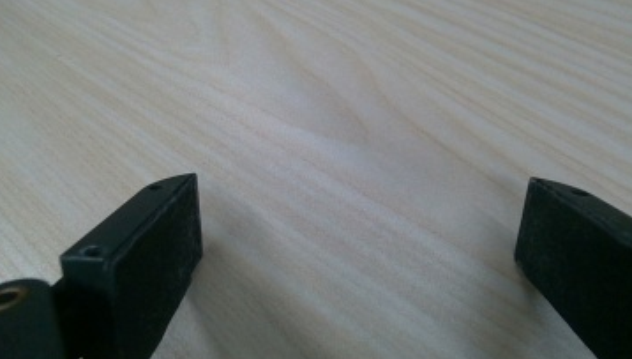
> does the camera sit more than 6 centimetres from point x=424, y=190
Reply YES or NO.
YES
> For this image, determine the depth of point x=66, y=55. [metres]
Its depth is about 0.134 metres.
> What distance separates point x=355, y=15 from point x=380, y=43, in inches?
About 0.7 inches apart.
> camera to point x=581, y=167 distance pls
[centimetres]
Roughly 11.2 centimetres.
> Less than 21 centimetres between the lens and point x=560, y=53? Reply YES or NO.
YES
